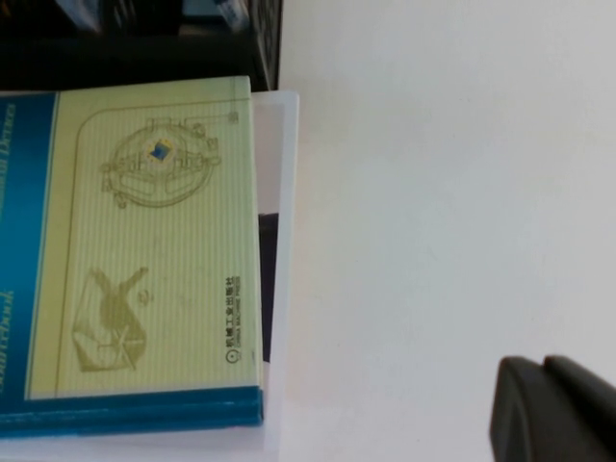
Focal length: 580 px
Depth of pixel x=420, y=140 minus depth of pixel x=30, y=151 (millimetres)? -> Approx. 60 mm
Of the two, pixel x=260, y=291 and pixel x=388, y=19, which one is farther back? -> Pixel x=388, y=19
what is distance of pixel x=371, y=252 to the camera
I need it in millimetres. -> Approx. 364 mm
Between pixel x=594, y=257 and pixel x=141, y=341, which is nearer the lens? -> Pixel x=141, y=341
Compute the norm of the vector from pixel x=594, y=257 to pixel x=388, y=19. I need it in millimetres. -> Approx. 212 mm
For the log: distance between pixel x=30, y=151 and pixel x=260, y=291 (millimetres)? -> Approx. 150 mm
